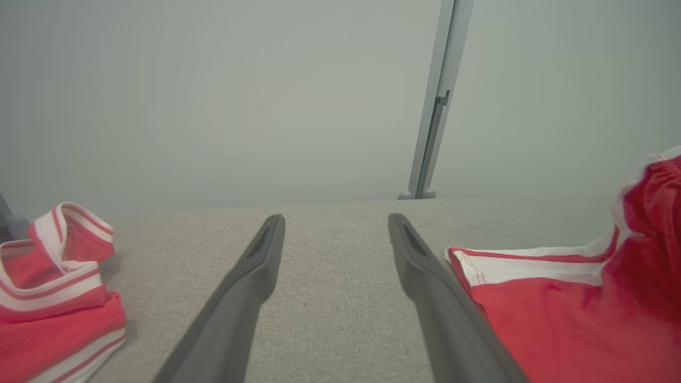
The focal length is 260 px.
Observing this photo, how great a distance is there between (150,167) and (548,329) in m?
0.727

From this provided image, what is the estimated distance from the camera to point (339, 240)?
0.310 metres

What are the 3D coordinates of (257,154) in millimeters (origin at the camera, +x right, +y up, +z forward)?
(-195, 118, 615)

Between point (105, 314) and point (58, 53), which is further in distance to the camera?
point (58, 53)

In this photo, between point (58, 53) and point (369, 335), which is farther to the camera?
point (58, 53)

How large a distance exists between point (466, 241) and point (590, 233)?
19.4 centimetres

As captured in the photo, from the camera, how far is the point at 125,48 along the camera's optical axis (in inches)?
18.50

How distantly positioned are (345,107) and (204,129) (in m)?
0.317

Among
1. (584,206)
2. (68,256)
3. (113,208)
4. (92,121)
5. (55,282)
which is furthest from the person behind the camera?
(113,208)

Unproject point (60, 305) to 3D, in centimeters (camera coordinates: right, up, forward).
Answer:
(-18.8, -6.7, 16.4)

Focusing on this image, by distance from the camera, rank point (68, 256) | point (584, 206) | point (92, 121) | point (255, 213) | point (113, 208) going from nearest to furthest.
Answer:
point (68, 256) < point (255, 213) < point (584, 206) < point (92, 121) < point (113, 208)

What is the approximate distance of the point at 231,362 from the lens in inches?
2.44

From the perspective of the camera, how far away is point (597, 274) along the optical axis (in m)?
0.243

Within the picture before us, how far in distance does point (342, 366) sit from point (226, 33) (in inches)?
23.17

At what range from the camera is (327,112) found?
60.3 cm

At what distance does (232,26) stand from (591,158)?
107.5 cm

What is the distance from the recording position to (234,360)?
0.207ft

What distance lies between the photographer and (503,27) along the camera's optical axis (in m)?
0.583

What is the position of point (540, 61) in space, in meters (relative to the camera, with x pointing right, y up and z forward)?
(0.500, 0.360, 0.632)

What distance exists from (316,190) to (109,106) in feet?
1.544

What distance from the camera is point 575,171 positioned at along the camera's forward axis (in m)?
0.819

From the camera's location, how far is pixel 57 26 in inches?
16.86

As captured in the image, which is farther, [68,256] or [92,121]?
[92,121]
